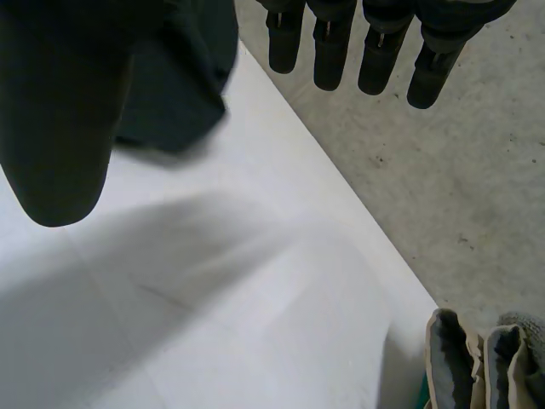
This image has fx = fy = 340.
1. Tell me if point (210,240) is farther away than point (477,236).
No
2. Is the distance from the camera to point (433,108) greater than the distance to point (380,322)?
Yes
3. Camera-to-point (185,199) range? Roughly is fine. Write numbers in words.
Three hundred millimetres
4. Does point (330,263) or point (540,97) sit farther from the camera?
Point (540,97)
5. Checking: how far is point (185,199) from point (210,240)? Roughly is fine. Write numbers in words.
Forty-four millimetres
